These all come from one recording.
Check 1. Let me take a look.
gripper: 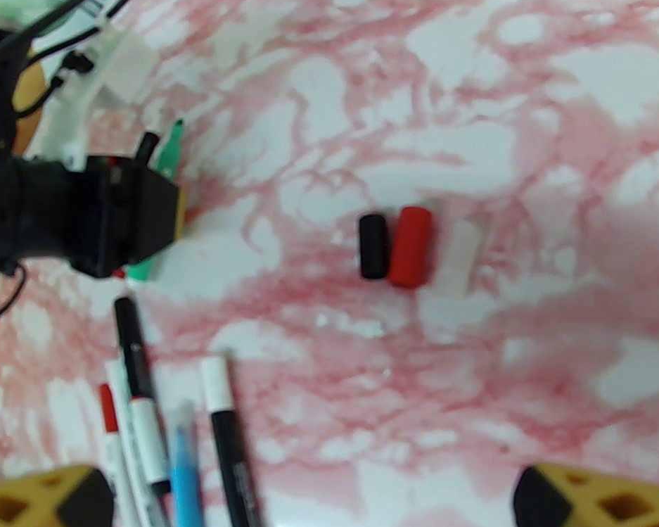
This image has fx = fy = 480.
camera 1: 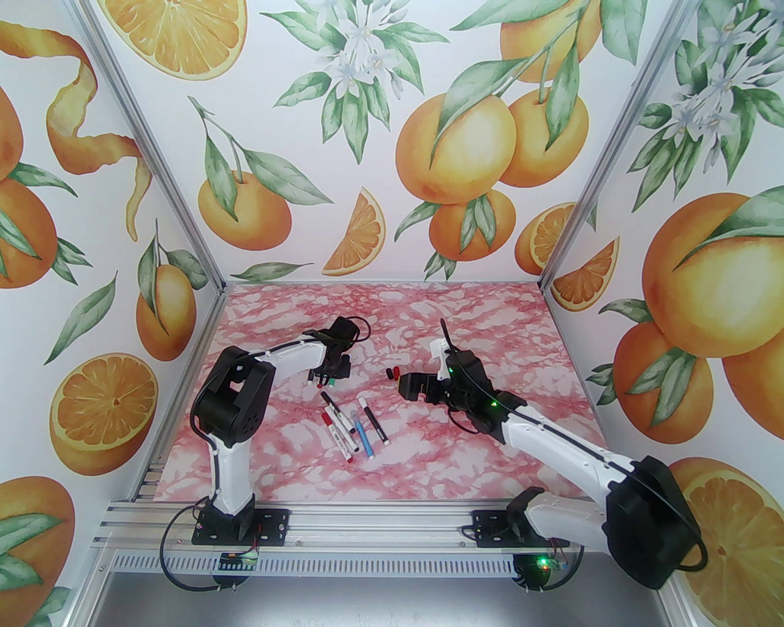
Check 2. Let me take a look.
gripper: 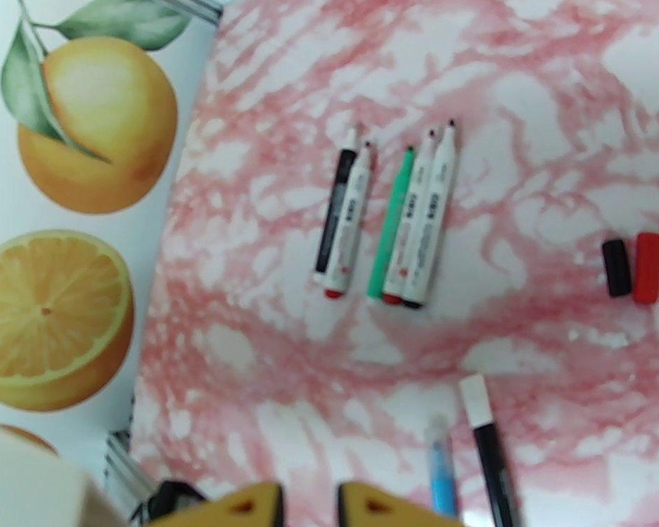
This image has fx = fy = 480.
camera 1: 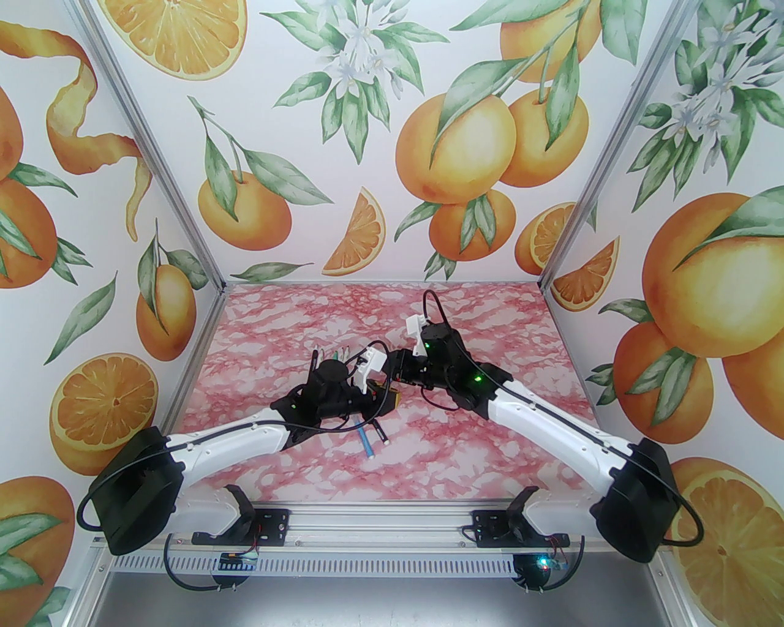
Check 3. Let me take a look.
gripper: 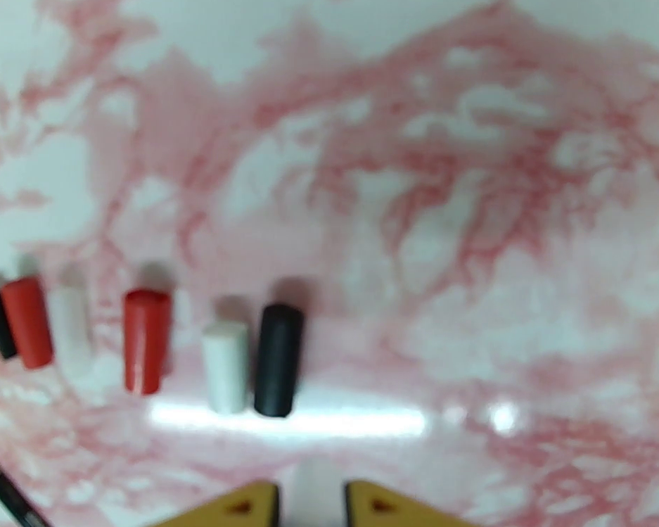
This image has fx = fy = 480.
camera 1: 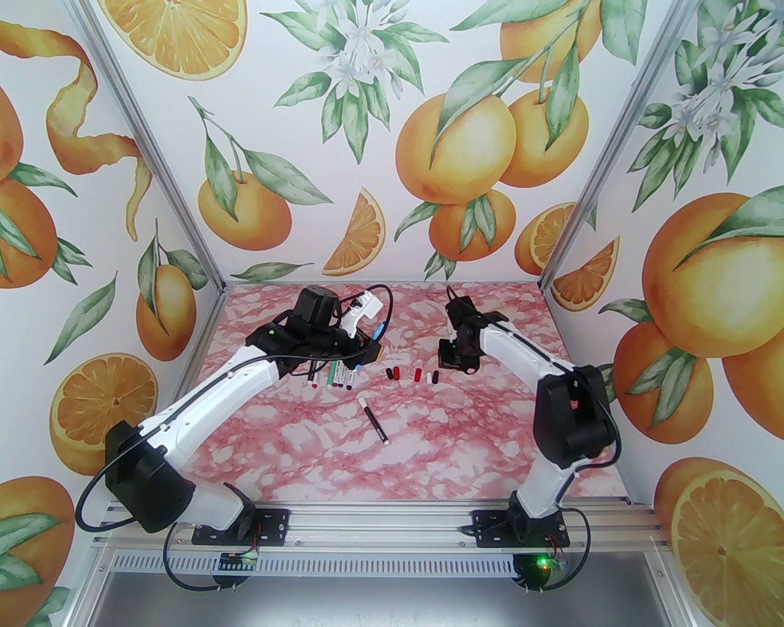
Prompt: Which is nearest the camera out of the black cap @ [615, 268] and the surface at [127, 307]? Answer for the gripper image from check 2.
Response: black cap @ [615, 268]

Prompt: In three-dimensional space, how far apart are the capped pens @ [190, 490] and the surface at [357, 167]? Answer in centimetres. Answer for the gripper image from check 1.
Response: 21.2

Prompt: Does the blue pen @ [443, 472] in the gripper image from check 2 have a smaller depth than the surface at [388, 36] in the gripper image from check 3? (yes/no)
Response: No.

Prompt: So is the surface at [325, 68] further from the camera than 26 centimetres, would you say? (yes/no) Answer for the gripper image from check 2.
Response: Yes.

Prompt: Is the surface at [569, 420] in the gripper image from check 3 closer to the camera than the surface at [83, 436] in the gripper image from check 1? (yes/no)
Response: Yes.

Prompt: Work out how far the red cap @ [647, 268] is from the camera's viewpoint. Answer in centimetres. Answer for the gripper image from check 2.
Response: 20.8

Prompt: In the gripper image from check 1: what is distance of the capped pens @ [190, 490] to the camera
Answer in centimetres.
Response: 24.3

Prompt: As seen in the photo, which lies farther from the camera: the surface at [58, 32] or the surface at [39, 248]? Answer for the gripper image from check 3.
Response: surface at [39, 248]

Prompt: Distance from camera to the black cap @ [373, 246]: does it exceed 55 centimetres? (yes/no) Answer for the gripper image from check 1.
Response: No.

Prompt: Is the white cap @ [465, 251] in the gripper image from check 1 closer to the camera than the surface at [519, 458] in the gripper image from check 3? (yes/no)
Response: No.

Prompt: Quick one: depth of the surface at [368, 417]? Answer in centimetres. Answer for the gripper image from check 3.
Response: 16.5

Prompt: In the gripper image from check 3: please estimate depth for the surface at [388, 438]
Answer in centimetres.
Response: 16.6

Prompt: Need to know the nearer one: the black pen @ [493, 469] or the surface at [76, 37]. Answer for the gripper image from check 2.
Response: black pen @ [493, 469]

